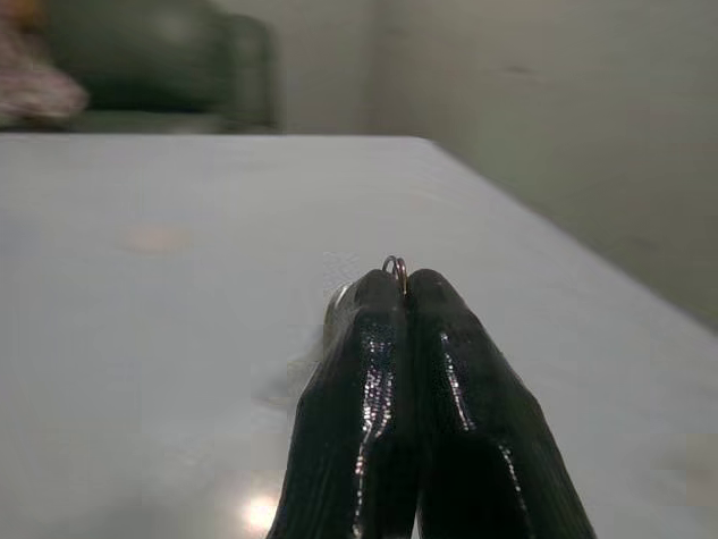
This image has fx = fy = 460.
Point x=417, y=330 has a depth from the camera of 0.073m.
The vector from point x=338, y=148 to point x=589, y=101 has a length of 0.450m.
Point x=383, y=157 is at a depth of 0.824m.
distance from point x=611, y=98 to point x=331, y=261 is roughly 0.684m
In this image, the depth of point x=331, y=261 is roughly 0.373m.
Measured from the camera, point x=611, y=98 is 0.790m away.
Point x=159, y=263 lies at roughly 0.346m from the camera.
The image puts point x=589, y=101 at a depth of 0.800m.
